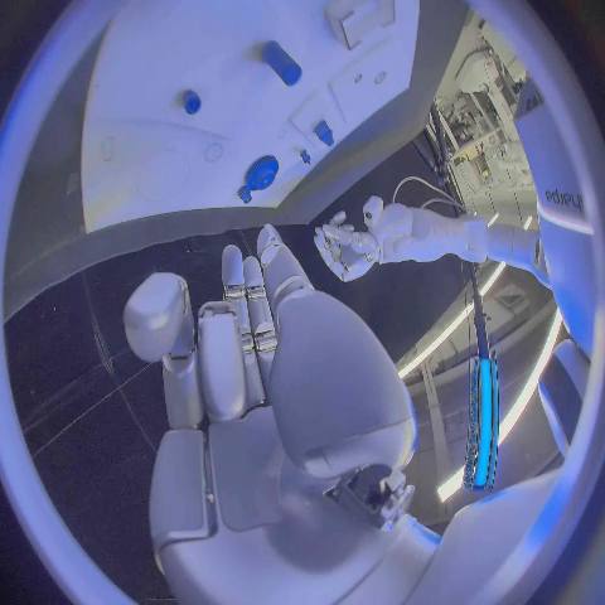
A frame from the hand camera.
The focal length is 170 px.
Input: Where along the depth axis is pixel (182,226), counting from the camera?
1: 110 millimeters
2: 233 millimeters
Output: 2: 233 millimeters
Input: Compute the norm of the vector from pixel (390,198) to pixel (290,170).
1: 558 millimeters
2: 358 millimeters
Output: 1: 558 millimeters
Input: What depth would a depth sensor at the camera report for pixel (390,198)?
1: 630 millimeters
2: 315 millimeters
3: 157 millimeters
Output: 1: 630 millimeters
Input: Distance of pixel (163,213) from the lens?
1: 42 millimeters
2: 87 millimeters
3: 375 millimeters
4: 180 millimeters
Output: 4: 180 millimeters
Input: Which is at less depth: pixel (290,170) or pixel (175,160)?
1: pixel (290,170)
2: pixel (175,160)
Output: 2: pixel (175,160)
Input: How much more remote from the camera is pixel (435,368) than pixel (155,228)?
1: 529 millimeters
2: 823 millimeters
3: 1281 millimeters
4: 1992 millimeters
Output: 4: 1992 millimeters
